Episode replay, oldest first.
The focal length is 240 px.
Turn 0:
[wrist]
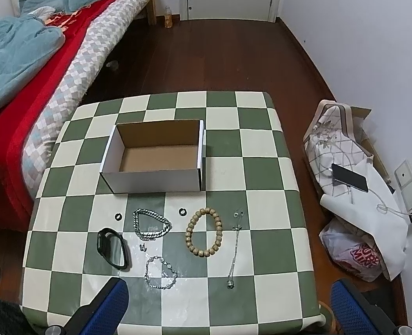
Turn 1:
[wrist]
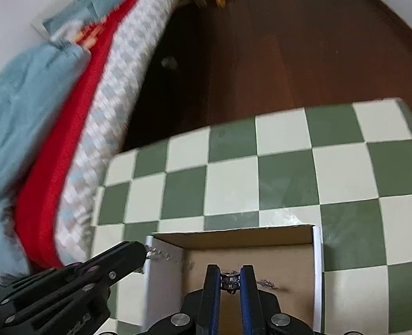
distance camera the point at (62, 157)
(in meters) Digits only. 0.51
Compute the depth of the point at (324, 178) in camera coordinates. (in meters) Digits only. 0.27
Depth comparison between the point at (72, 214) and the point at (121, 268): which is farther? point at (72, 214)
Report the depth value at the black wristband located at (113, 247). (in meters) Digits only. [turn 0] 0.38
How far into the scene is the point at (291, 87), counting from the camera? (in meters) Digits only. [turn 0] 1.38
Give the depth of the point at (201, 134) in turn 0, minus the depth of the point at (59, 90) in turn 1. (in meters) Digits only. -0.20
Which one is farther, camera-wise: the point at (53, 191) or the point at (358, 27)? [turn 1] point at (358, 27)
